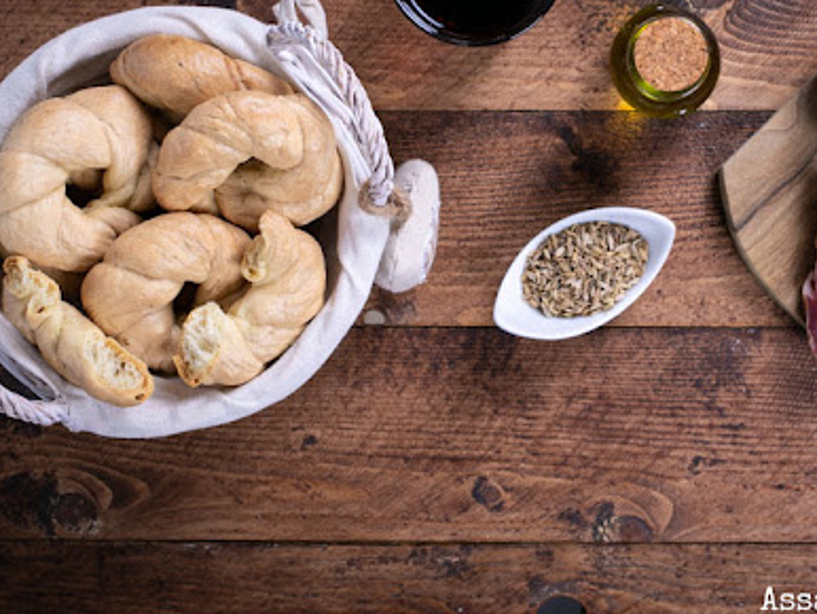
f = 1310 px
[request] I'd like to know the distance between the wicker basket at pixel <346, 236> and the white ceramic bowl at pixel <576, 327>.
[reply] approximately 144 millimeters
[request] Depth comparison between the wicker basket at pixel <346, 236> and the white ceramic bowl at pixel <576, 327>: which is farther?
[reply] the white ceramic bowl
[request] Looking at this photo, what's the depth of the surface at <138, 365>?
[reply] approximately 500 millimeters
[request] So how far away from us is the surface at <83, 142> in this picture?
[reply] approximately 500 millimeters
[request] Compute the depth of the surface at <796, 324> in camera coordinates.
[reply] approximately 667 millimeters
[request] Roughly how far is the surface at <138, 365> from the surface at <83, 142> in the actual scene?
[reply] approximately 87 millimeters
